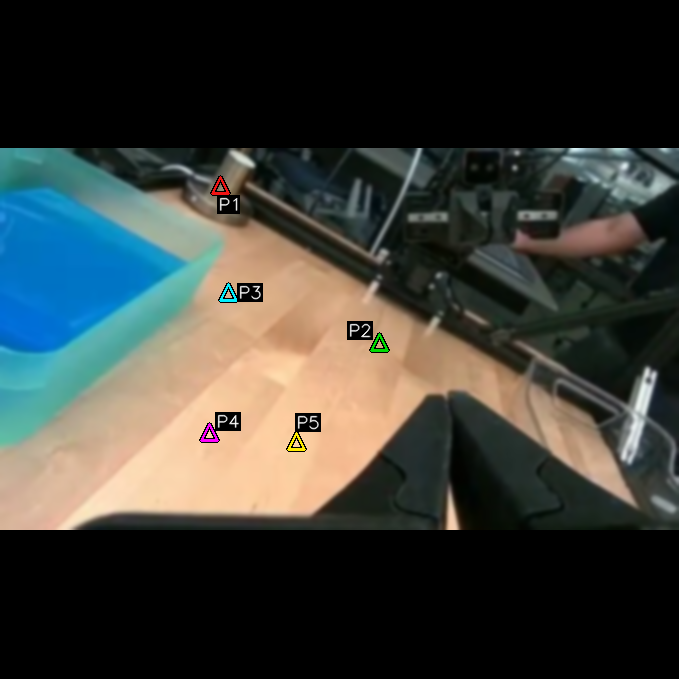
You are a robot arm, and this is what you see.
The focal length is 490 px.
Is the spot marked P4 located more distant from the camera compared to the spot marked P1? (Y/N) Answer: N
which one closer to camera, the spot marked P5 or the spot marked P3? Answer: The spot marked P5
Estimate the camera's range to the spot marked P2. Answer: 0.608 m
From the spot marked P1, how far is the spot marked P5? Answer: 0.447 m
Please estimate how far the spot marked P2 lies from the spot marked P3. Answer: 0.194 m
